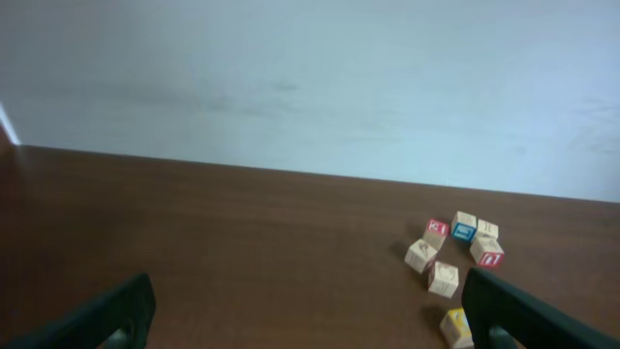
In the gripper's own coordinates, how far up or down is the yellow-faced cube at (452, 326) from its approach axis?
=> Move 9.5 inches down.
The block at (420, 253) within 40 inches of the fingers' ends?
=> Yep
From the tips of the fingers, how far forward along the approach axis is the yellow-faced cube at (452, 326)?
=> About 6.9 inches along the axis.
